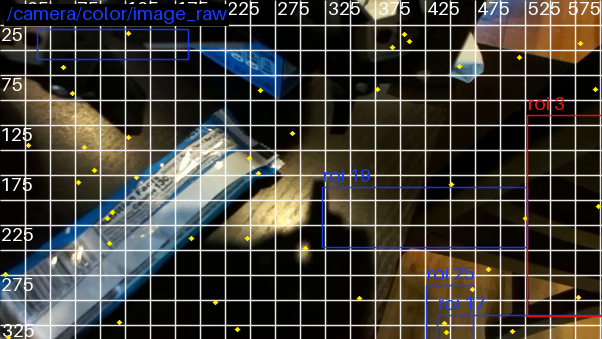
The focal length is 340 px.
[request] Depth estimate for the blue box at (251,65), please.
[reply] 21.6 cm
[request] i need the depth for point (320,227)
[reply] 18.4 cm
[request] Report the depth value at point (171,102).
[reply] 22.4 cm
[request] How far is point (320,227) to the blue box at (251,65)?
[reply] 10.9 cm
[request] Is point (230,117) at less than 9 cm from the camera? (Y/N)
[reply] N
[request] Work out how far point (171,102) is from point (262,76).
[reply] 6.2 cm
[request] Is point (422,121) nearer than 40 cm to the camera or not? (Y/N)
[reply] Y
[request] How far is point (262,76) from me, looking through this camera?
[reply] 21.8 cm
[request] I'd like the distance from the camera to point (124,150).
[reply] 20.2 cm
